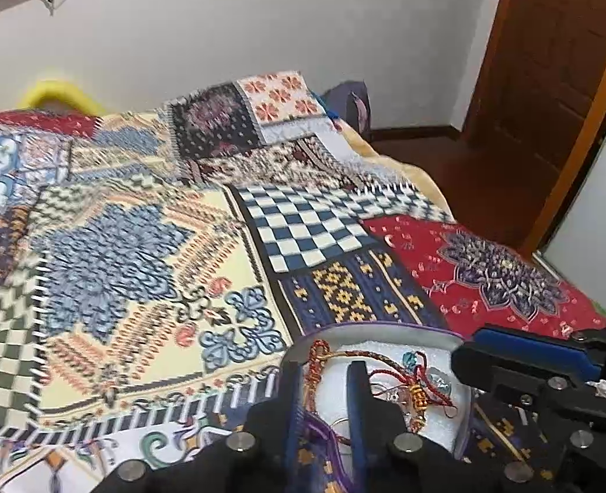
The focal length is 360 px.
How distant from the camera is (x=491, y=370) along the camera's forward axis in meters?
0.115

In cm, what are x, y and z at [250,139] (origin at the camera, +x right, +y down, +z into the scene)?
(-8.8, -17.7, 57.1)

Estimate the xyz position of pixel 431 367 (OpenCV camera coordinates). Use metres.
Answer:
(0.066, 0.062, 0.169)

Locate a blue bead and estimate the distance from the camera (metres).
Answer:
(407, 359), 0.175 metres

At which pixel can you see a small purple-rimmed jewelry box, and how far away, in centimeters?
[434,336], 17.6 centimeters

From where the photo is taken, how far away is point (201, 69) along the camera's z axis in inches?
46.31

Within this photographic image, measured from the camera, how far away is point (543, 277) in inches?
10.16

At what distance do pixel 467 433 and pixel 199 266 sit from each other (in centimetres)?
19.5

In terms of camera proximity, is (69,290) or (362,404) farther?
(69,290)

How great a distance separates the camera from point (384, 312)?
22.5 cm

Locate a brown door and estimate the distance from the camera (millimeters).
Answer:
(559, 35), 1155 millimeters

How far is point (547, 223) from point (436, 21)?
1165mm

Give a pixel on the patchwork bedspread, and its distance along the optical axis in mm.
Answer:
(139, 269), 233 mm

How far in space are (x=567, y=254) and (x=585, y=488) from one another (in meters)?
1.229

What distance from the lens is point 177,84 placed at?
116.8cm

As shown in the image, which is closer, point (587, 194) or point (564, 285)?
point (564, 285)

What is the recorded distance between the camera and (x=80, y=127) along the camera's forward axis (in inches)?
20.53

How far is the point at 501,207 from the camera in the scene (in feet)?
5.041

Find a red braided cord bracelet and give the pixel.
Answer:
(355, 356)

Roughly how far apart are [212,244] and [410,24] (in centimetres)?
166.7

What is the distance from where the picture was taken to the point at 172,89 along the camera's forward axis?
1168 millimetres

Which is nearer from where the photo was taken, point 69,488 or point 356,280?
point 69,488
